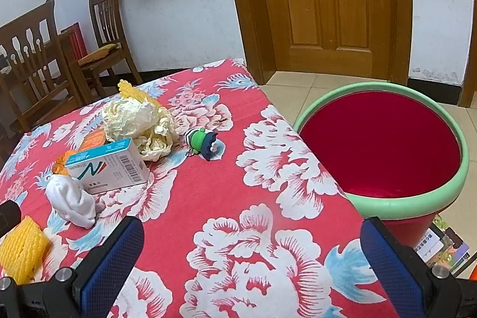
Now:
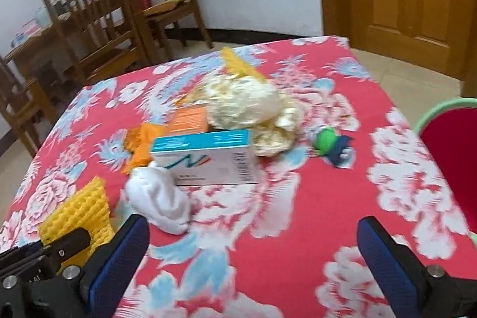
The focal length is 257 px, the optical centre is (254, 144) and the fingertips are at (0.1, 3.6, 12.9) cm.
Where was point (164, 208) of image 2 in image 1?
[72, 203]
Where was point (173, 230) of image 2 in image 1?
[82, 224]
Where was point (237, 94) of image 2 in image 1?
[120, 112]
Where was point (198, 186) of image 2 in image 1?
[104, 192]
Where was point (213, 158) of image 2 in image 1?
[108, 164]
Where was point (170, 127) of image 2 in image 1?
[80, 148]
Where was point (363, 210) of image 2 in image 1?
[229, 189]
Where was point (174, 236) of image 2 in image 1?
[85, 229]
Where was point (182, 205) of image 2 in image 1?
[88, 203]
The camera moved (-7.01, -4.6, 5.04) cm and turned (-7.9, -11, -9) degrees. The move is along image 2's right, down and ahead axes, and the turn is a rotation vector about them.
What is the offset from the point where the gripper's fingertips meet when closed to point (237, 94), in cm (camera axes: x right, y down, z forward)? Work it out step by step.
In image 1: (120, 112)
Lens distortion: too large to triangulate
Estimated depth ≈ 20.8 cm
Right of the camera ≈ -1.3 cm
Down from the camera ≈ -4.2 cm
From the fingertips = (right, down, depth) - fingertips = (-1.3, -4.2, 20.8) - (0.1, 3.6, 12.9) = (-1.4, -7.8, 7.9) cm
Is that point where the fingertips would close? no
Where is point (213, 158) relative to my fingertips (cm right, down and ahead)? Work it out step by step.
In image 1: (108, 164)
Lens distortion: significant, but it mostly cancels in the depth
Without the rotation = (108, 164) rotated by (7.9, 11, 9) degrees = (168, 111)
Shift in y = 111 - 158 = -47 px
Pixels from centre = 111 - 144 = -33 px
Depth = (focal length * move down - pixels from centre * move ahead) / shift = (257 * (-4.6) - (-33) * 5.04) / (-47) = (-1182.2 - (-166.32)) / (-47) = -1015.88 / (-47) = 21.6 cm
Right of the camera = (x - centre x) * depth / focal length = (213 - 254) * 21.6 / 257 = -3.4 cm
Down from the camera = (y - centre y) * depth / focal length = (158 - 144) * 21.6 / 257 = 1.2 cm
From the fingertips = (right, down, depth) - fingertips = (-3.4, 1.2, 21.6) - (0.1, 3.6, 12.9) = (-3.5, -2.4, 8.7) cm
Is that point where the fingertips would close? no
